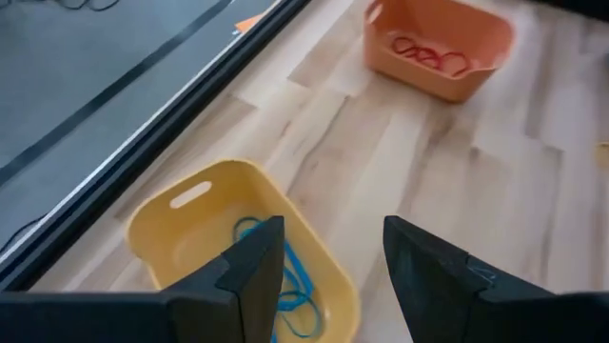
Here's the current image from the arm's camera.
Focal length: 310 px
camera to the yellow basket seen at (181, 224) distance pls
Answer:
Somewhere near 24.8 cm.
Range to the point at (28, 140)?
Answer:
Approximately 134.4 cm.
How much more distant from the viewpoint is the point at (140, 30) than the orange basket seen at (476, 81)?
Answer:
About 142.1 cm further away.
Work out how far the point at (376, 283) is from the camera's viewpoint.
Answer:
It's about 25.1 cm away.
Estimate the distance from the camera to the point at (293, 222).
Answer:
Around 22.5 cm.
